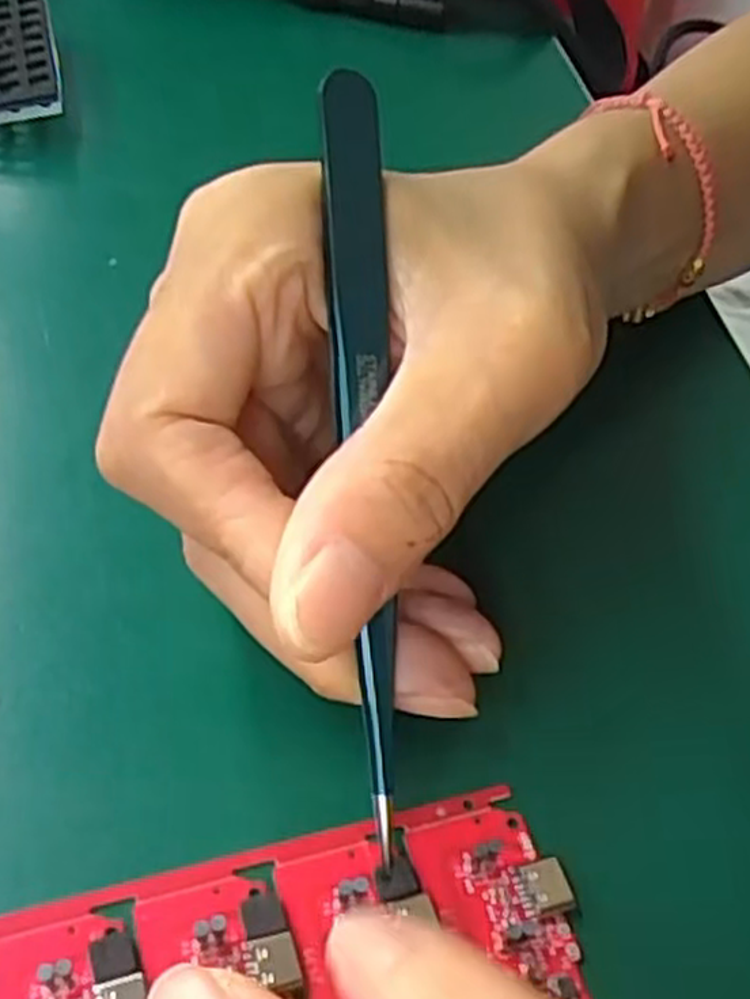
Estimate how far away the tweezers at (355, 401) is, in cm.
16.0
